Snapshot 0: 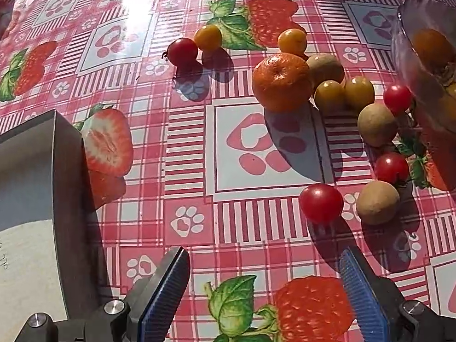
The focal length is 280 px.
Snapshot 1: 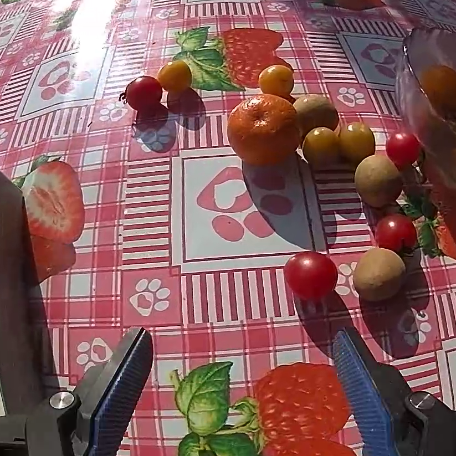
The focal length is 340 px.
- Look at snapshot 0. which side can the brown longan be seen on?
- right
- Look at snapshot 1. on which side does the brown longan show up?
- right
